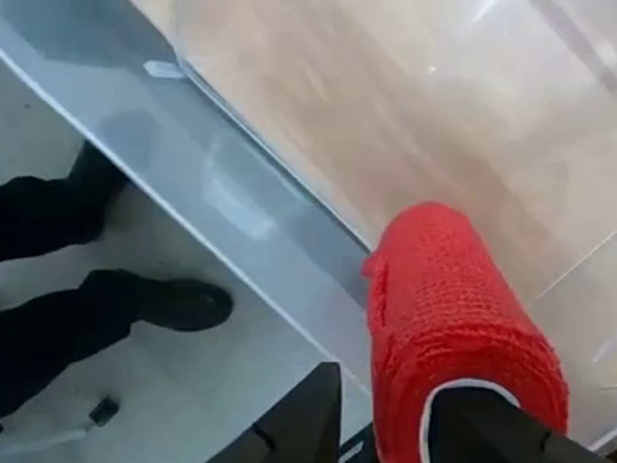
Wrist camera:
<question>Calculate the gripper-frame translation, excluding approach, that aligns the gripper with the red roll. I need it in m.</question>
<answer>Right: 0.011 meters; up: 0.016 meters</answer>
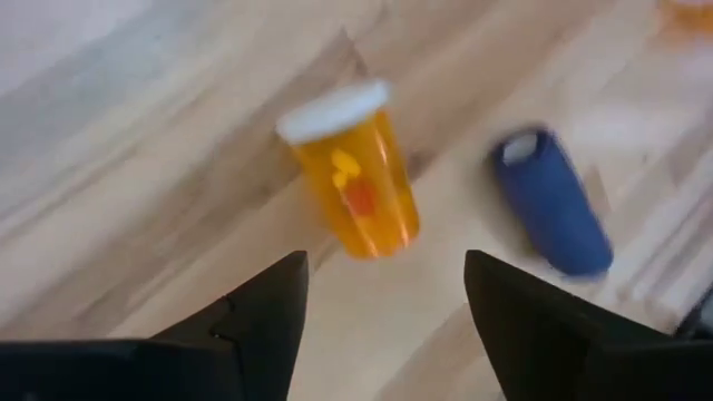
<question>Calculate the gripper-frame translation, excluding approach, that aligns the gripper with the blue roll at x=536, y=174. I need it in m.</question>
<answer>Right: 0.085 meters; up: 0.004 meters</answer>
